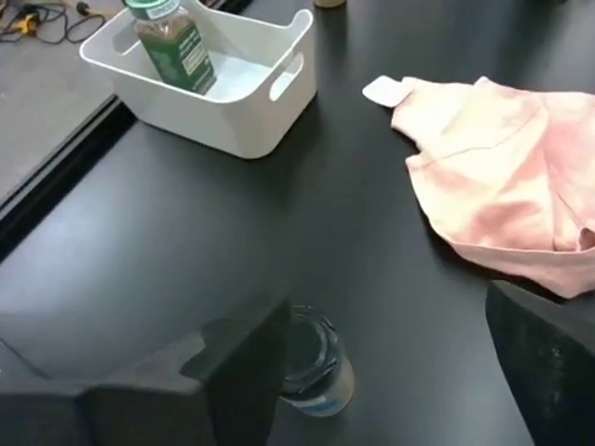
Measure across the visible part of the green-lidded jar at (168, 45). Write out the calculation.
True span ≈ 5.2 cm
Edge pixels: (149, 55), (197, 31)
Span in pixels = √((197 - 149)² + (55 - 31)²) = 54 px
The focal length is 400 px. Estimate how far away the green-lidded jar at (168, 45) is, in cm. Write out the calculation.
Distance = focal length × true span / span in pixels = 400 × 5.2 / 54 = 38.5 cm
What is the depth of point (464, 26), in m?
0.476
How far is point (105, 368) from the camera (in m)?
0.301
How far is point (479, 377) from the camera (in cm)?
27.8
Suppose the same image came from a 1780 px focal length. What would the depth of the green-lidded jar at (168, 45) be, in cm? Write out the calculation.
Distance = focal length × true span / span in pixels = 1780 × 5.2 / 54 = 171.4 cm
